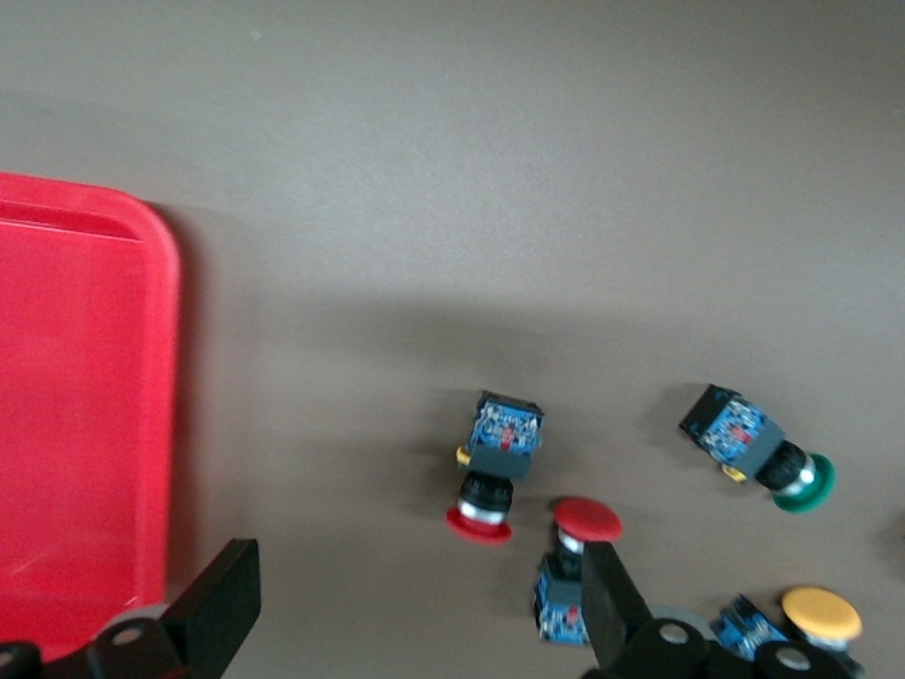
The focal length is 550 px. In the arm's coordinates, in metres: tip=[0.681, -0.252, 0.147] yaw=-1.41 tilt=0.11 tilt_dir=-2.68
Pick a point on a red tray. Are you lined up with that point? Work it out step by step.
Red tray: at (89, 260)
Where the gripper would land: (430, 401)
Error right in the picture ≈ -0.183 m
Error up in the picture ≈ 0.085 m
Picture right, in the arm's axes = (cos(yaw), sin(yaw)) = (cos(-1.41), sin(-1.41)) = (0.160, -0.987)
Picture up, in the arm's axes = (-sin(yaw), cos(yaw)) = (0.987, 0.160)
Move = error right · picture right + error up · picture up = -0.183 · (0.160, -0.987) + 0.085 · (0.987, 0.160) = (0.055, 0.194) m
Target = tip + move = (0.681, -0.252) + (0.055, 0.194) = (0.736, -0.058) m
Distance to move = √(0.055² + 0.194²) = 0.202 m
Lined up (within 0.02 m)? 0.202 ≥ 0.02, so no
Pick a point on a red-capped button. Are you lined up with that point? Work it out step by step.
Red-capped button: at (586, 519)
Where the gripper would land: (430, 401)
Error right in the picture ≈ 0.088 m
Error up in the picture ≈ -0.066 m
Picture right, in the arm's axes = (cos(yaw), sin(yaw)) = (cos(-1.41), sin(-1.41)) = (0.160, -0.987)
Picture up, in the arm's axes = (-sin(yaw), cos(yaw)) = (0.987, 0.160)
Move = error right · picture right + error up · picture up = 0.088 · (0.160, -0.987) + (-0.066) · (0.987, 0.160) = (-0.051, -0.097) m
Target = tip + move = (0.681, -0.252) + (-0.051, -0.097) = (0.630, -0.349) m
Distance to move = √((-0.051)² + (-0.097)²) = 0.110 m
Lined up (within 0.02 m)? 0.110 ≥ 0.02, so no
